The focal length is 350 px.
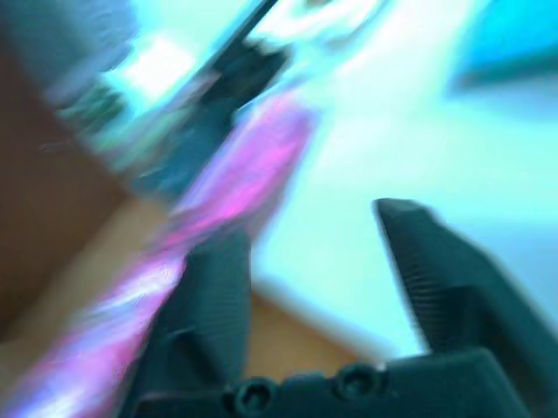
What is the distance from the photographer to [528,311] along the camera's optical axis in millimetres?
65

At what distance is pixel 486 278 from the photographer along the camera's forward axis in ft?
0.215

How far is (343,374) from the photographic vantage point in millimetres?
59

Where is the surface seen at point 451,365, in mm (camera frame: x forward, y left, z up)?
(55, -28, -25)

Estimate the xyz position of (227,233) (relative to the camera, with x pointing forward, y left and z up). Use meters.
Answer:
(0.089, 0.013, -0.006)

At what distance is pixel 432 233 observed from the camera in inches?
3.01

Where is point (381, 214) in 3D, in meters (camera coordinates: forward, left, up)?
(0.095, -0.028, -0.001)

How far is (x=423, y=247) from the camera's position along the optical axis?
0.073 metres

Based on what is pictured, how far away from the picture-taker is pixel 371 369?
57 mm

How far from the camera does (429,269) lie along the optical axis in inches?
2.71

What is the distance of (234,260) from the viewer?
0.084m

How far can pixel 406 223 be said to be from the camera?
0.267 feet
